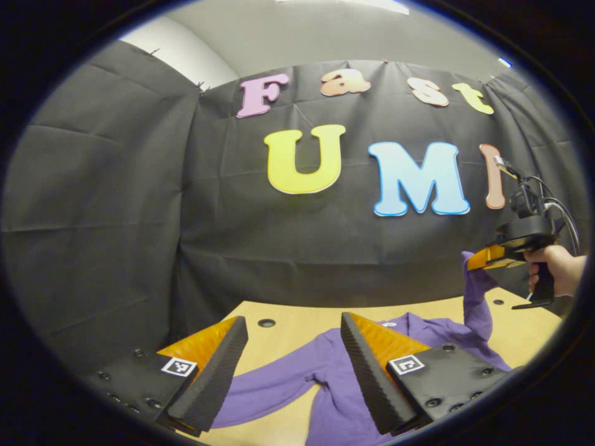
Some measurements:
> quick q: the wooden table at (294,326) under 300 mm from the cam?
No.
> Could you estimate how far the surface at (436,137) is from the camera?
Roughly 25.6 in.
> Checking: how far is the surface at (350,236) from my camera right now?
Roughly 28.9 in.
